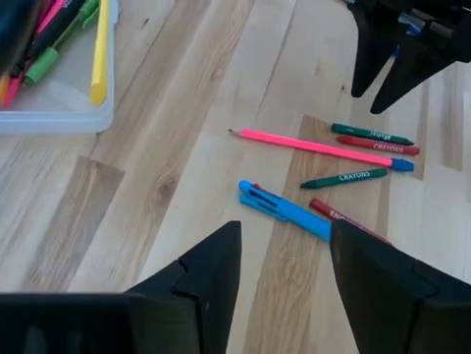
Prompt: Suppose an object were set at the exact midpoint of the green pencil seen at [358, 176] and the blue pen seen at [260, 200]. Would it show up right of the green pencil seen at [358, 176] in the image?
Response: no

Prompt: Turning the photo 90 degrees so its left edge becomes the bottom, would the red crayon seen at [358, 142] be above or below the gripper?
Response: above

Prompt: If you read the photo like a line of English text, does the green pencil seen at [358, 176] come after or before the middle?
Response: after

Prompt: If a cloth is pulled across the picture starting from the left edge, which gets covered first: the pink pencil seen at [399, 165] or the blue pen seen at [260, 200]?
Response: the blue pen

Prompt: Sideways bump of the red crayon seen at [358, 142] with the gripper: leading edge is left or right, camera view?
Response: right

